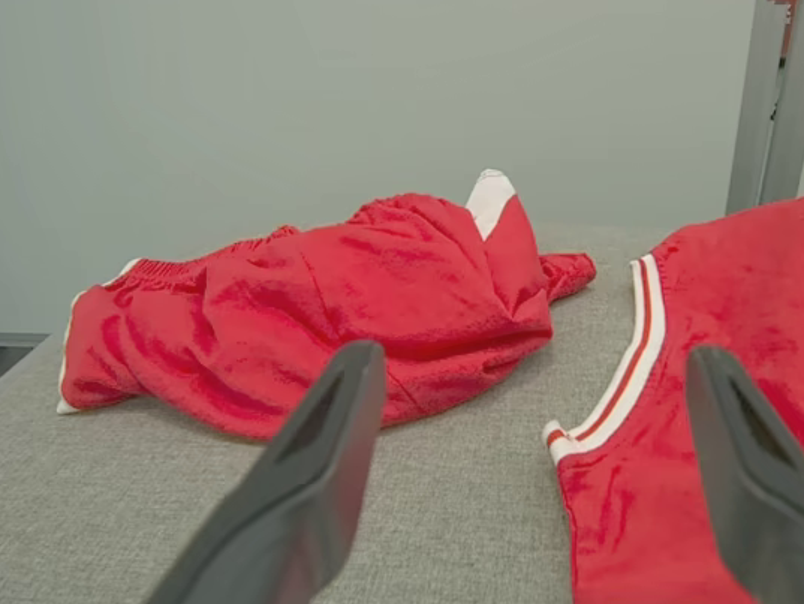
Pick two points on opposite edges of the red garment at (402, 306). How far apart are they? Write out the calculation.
True span ≈ 25.2 cm
Endpoints: (59, 395), (589, 259)
Span in the image = √((589 − 59)² + (395 − 259)²) = 547 px
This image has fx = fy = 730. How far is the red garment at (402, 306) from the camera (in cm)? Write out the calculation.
Depth = focal length × true span / span in the image = 730 × 25.2 / 547 = 33.6 cm
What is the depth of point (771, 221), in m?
0.37
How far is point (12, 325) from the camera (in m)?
0.90
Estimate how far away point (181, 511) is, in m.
0.26
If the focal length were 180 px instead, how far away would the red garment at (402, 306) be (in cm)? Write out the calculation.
Depth = focal length × true span / span in the image = 180 × 25.2 / 547 = 8.3 cm
